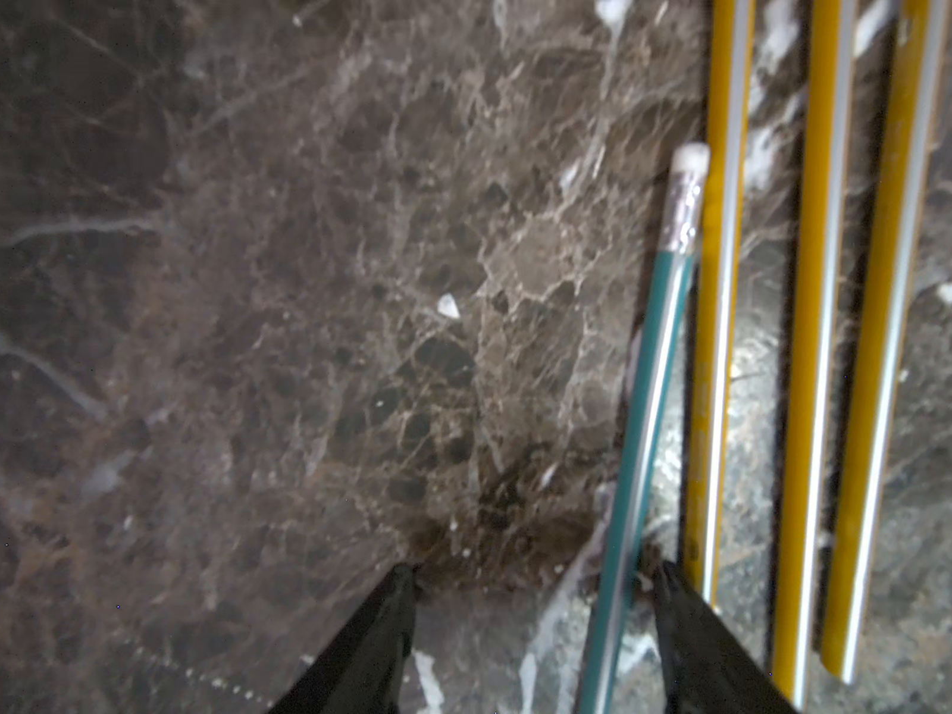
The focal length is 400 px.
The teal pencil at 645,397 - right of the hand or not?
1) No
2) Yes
2
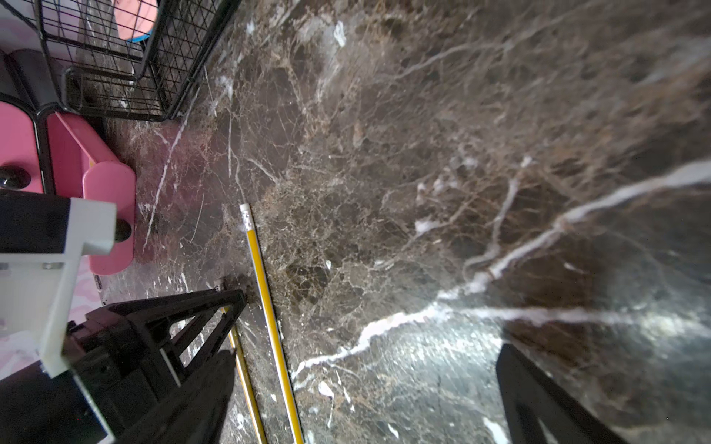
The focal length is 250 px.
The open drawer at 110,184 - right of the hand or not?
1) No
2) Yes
1
